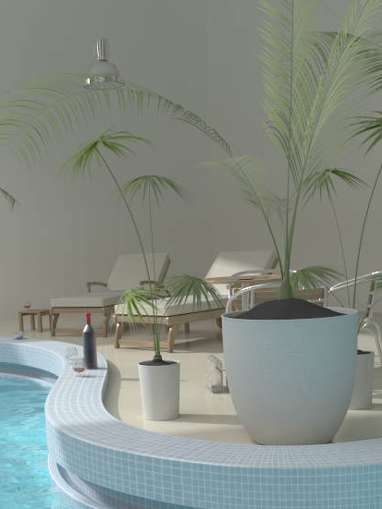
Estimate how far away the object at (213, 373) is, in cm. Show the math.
Opposite edges: (213, 355), (214, 393)
Physical span ≈ 26.0 cm
Span in the image = sqrt((214 - 213)^2 + (393 - 355)^2) = 38 px
Focal length ≈ 820 px
Depth = focal length * physical span / span in the image = 820 * 26.0 / 38 = 561.1 cm
